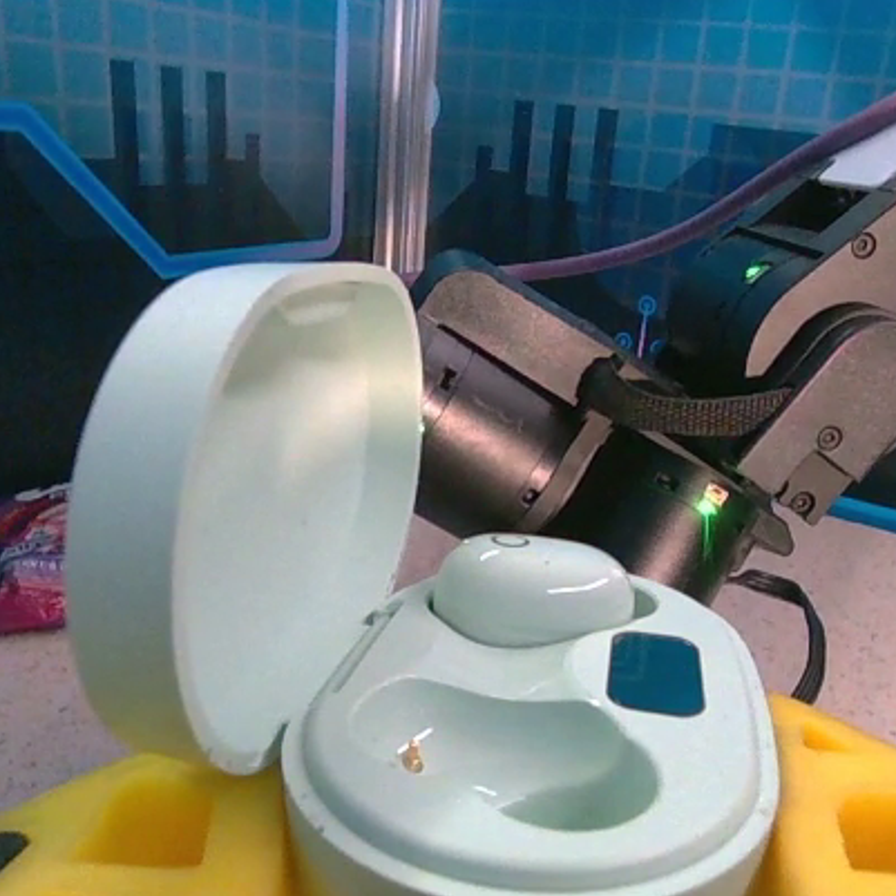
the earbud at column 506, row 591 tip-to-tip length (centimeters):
2
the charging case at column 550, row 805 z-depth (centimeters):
7
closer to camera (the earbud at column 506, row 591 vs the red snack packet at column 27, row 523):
earbud
